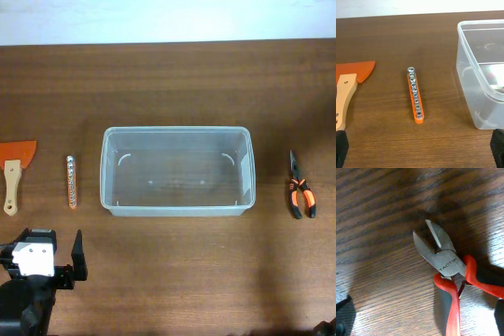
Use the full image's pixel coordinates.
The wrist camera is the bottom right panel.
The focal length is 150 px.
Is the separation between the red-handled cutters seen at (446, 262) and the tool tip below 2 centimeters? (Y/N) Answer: N
